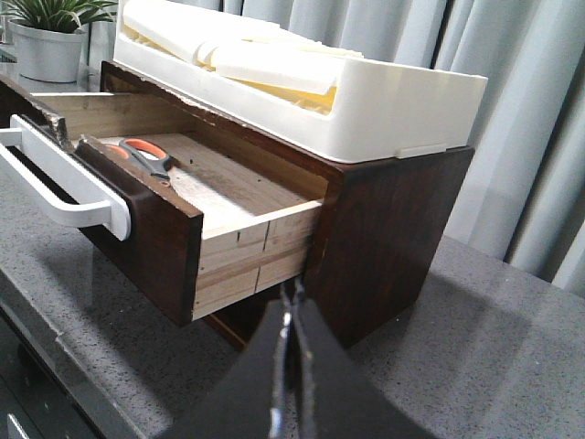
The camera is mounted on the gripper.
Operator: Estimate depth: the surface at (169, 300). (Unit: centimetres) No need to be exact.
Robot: 28 centimetres
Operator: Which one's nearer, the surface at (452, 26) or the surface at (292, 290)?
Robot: the surface at (292, 290)
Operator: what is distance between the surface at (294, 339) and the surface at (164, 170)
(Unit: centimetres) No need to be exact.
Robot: 39 centimetres
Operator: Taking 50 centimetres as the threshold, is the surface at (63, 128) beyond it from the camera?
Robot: no
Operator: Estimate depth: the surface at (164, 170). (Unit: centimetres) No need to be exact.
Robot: 45 centimetres
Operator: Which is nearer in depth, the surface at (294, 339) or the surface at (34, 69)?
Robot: the surface at (294, 339)
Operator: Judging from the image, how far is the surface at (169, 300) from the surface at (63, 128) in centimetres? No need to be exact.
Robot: 17 centimetres
